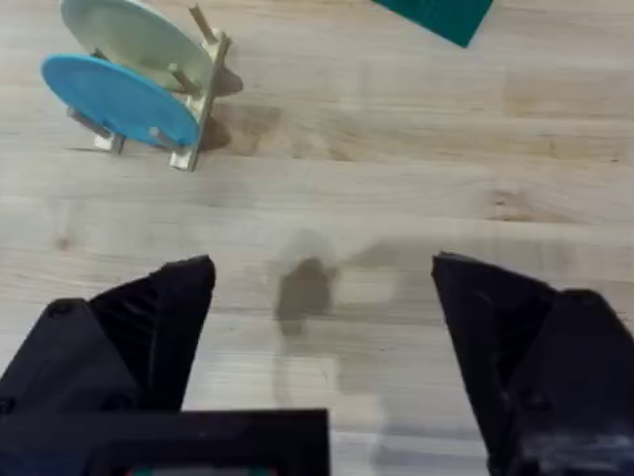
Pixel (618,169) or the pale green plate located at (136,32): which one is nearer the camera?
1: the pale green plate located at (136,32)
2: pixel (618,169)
1
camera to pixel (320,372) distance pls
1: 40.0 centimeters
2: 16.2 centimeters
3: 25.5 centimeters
1
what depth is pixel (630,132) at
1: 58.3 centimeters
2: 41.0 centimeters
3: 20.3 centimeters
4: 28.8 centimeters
2
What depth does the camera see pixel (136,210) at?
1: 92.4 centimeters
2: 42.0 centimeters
2
